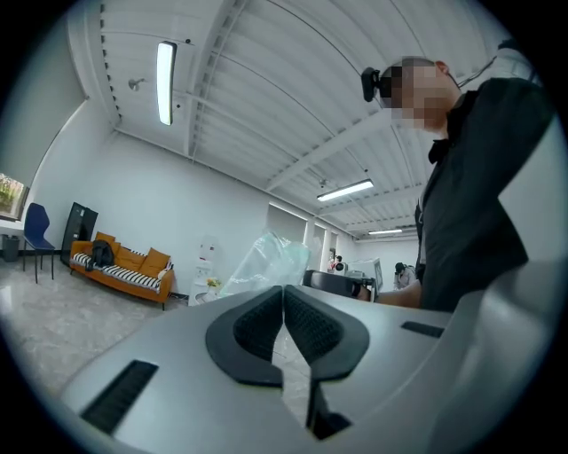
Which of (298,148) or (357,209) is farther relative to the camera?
(357,209)

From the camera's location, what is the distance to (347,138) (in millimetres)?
1498

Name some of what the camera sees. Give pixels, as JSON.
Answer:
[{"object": "crinkled package", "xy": [267, 262]}]

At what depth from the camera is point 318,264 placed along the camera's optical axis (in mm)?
4558

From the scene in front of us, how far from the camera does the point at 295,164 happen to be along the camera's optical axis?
7.730 ft

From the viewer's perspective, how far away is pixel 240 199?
301.6cm

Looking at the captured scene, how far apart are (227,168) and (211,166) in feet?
1.155

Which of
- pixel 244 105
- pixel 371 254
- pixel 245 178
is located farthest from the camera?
pixel 371 254

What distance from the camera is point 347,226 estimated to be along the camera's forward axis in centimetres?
507.5

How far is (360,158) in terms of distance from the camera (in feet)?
6.345

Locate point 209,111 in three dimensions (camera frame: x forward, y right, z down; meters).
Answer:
(1.479, -1.090, -1.661)

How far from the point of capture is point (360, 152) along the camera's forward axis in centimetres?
183.5

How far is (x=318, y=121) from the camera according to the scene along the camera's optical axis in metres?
1.518

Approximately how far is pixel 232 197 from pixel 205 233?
1.011 meters

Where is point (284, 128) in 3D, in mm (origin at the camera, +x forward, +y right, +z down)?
(1711, 25, -1391)

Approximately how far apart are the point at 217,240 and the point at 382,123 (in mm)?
3262

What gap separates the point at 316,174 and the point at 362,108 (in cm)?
153.2

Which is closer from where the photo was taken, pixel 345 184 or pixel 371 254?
pixel 345 184
